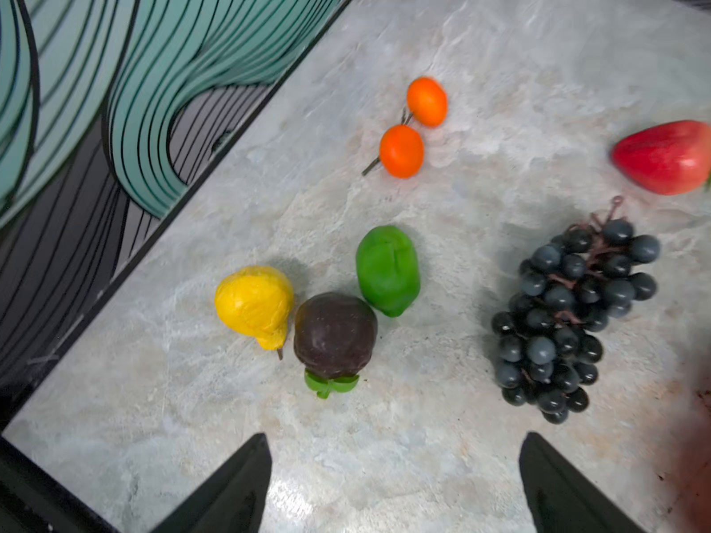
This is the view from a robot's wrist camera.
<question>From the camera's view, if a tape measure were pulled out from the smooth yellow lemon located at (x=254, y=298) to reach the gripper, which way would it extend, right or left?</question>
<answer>right</answer>
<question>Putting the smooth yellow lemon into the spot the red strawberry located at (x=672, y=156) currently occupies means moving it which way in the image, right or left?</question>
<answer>right</answer>
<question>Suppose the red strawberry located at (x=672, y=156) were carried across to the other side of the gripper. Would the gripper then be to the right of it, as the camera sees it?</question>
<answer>yes</answer>
